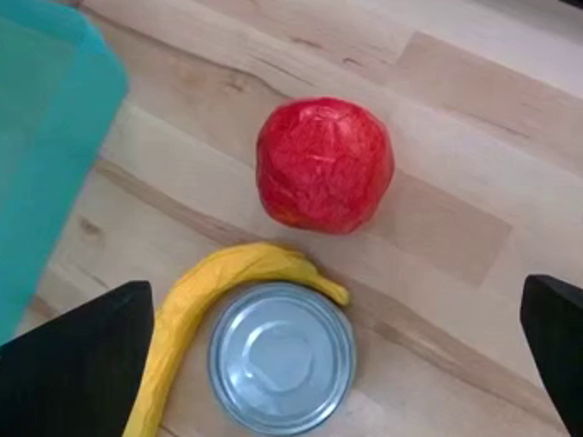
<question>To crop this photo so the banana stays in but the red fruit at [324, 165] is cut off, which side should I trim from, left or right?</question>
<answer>right</answer>
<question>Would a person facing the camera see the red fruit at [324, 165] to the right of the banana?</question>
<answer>no</answer>
